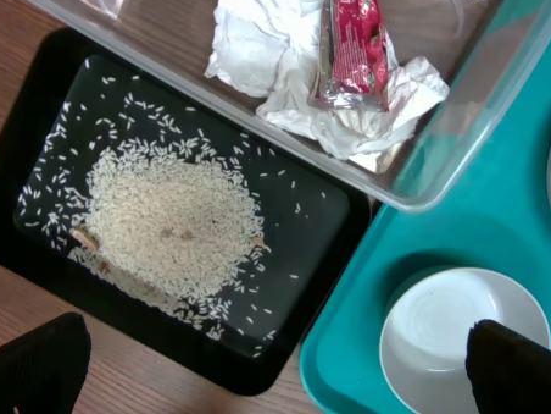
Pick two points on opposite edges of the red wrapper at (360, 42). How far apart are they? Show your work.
Real size: about 4.4 cm
Edges: (321, 42), (385, 42)
Size in the image = 385 - 321 = 64 px
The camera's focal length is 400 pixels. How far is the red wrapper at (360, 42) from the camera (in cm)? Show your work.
Depth = focal length * real size / size in the image = 400 * 4.4 / 64 = 27.5 cm
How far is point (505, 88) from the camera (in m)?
0.216
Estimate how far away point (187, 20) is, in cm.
31.1
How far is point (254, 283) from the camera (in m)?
0.334
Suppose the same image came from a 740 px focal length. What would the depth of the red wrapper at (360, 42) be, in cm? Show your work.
Depth = focal length * real size / size in the image = 740 * 4.4 / 64 = 50.9 cm
